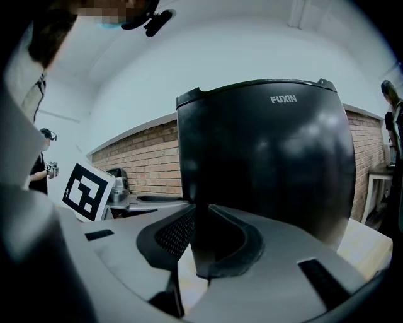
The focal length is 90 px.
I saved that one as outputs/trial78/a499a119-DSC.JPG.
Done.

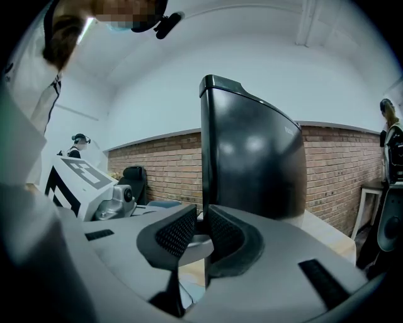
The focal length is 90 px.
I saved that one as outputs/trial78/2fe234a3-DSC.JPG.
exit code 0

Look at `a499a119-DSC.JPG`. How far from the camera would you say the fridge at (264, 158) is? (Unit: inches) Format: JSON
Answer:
{"answer_in": 4.9}
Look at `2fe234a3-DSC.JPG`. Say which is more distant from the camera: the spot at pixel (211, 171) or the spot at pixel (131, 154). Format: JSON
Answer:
{"answer": "spot at pixel (131, 154)"}
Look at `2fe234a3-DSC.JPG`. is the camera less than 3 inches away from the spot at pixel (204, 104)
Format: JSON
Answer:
{"answer": false}
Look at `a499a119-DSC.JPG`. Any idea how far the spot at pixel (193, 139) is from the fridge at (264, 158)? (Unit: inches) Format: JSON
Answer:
{"answer_in": 4.8}
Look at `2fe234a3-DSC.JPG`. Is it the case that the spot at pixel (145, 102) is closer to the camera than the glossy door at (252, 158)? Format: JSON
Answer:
{"answer": false}
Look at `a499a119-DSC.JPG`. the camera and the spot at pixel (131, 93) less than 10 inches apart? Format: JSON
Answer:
{"answer": false}
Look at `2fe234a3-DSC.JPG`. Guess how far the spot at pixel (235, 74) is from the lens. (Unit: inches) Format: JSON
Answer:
{"answer_in": 28.6}
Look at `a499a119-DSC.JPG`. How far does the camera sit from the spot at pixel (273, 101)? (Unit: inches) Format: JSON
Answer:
{"answer_in": 4.8}
